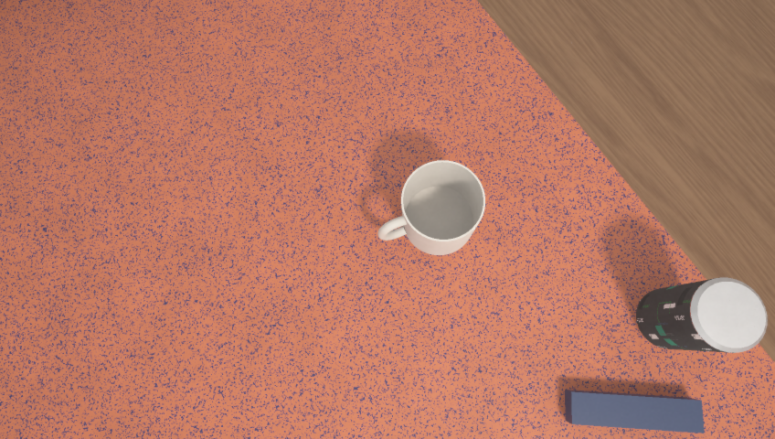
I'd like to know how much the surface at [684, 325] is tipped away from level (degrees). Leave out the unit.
90
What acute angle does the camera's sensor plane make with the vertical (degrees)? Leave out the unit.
77
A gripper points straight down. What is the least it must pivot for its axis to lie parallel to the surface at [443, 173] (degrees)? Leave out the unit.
0
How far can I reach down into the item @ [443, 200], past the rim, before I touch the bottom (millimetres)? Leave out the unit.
87
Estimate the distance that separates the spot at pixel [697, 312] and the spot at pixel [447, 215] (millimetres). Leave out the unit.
268
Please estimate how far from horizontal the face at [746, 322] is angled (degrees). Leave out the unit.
0
